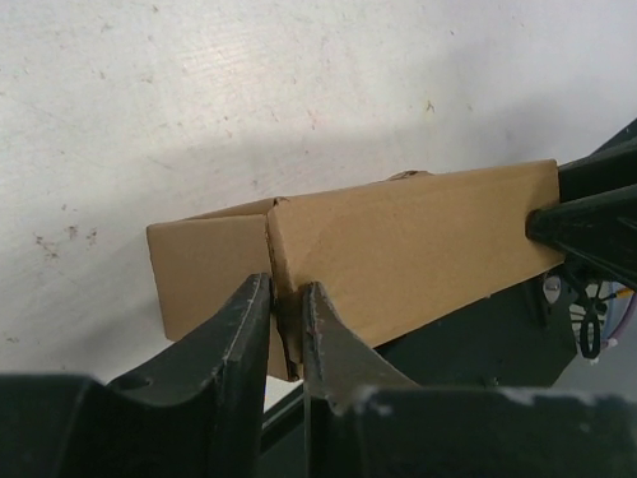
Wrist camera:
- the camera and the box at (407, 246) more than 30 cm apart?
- No
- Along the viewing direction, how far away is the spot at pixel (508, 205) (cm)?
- 22 cm.
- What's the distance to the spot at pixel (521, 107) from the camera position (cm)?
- Maybe 41 cm.
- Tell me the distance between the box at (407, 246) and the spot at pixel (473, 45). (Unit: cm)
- Looks like 25 cm.
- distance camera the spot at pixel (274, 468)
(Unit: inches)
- Roughly 10 in from the viewpoint.
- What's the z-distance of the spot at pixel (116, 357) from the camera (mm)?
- 203 mm.
